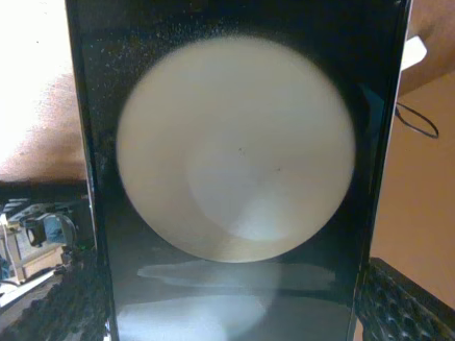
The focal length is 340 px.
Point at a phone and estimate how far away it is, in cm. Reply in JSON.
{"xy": [327, 11], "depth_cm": 7.0}
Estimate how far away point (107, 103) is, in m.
0.076
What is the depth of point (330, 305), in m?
0.094
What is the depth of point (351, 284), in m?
0.092
